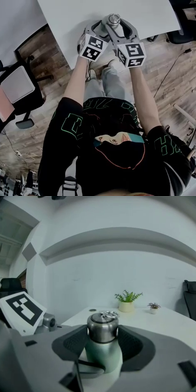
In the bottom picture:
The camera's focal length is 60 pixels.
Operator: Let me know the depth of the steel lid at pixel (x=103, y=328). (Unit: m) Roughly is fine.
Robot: Along the camera's viewing axis, the steel lid at pixel (x=103, y=328) is 0.09m out.
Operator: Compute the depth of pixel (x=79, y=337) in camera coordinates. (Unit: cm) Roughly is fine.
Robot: Measured from the camera, pixel (x=79, y=337) is 8cm away.
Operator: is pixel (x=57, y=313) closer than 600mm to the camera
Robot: No
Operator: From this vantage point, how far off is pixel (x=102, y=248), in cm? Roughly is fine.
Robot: The distance between the lens and pixel (x=102, y=248) is 56cm.
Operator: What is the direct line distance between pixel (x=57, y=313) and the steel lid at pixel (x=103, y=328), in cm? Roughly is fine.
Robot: Between pixel (x=57, y=313) and the steel lid at pixel (x=103, y=328), the distance is 91cm.
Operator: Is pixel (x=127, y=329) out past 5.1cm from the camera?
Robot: Yes
